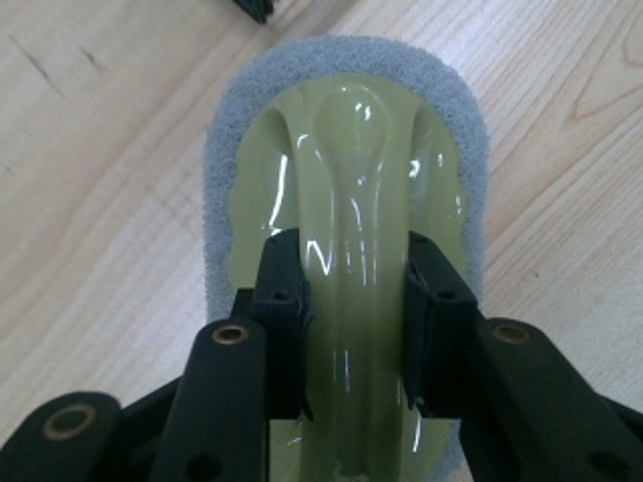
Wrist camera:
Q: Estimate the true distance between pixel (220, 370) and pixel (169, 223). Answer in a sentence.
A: A string stretched from pixel (220, 370) to pixel (169, 223) would measure 13.5 centimetres.
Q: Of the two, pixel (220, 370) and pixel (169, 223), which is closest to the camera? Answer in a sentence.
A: Checking pixel (220, 370) against pixel (169, 223), the one with less depth is pixel (220, 370).
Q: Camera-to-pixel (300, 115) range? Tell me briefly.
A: Pixel (300, 115) has a depth from the camera of 8.7 centimetres.
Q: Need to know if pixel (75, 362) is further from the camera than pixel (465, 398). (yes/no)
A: yes
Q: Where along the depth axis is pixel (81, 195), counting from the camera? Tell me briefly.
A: The scene depth at pixel (81, 195) is 18.9 centimetres.
